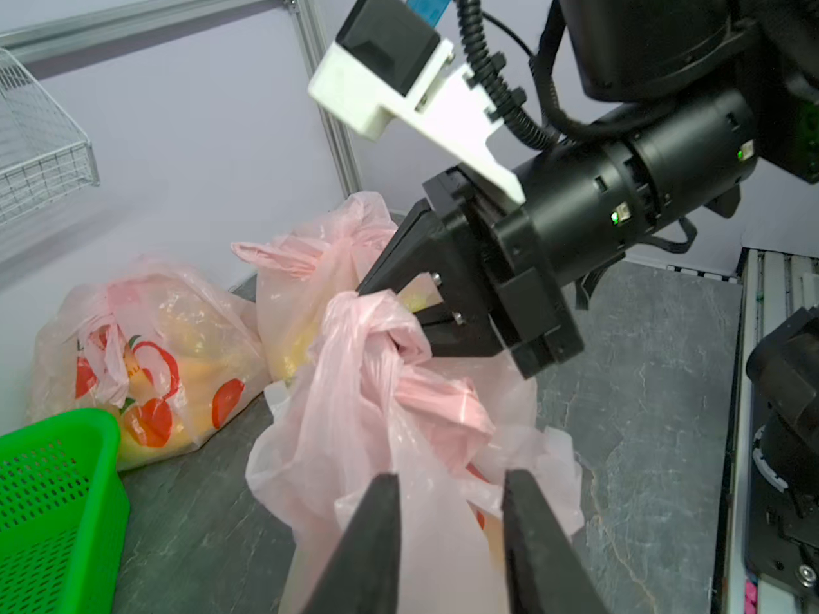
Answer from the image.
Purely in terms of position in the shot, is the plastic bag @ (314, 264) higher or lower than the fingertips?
higher

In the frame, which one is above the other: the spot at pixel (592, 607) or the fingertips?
the fingertips

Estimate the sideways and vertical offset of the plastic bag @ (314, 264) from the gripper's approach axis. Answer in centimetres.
left: 13.8 cm, down: 13.7 cm

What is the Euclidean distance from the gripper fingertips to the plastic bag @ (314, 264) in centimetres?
40.5 cm

